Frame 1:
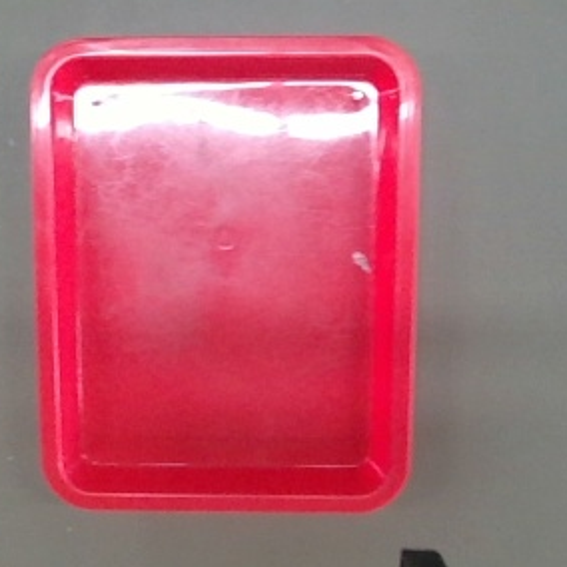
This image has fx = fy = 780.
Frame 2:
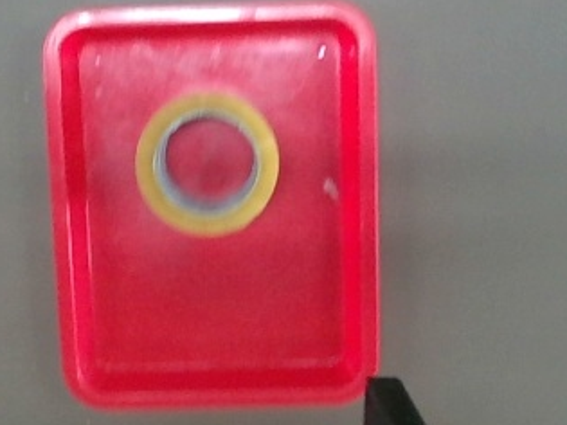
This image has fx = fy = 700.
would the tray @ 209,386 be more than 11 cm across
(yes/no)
Yes
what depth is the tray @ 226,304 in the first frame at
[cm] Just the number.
57.2
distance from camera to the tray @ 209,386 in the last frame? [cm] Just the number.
59.8
